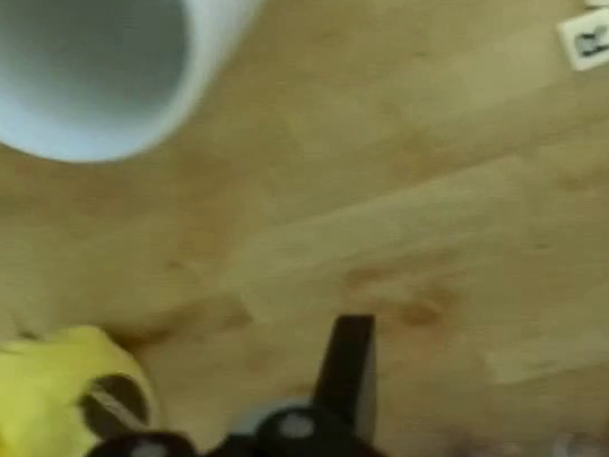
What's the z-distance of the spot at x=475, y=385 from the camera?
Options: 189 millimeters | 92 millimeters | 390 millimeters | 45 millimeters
390 millimeters

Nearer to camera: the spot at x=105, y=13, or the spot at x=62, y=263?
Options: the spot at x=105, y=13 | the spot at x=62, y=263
the spot at x=105, y=13

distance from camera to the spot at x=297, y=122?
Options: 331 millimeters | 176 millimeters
331 millimeters

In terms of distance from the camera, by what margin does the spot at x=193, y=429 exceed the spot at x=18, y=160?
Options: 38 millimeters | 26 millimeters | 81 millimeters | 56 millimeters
81 millimeters

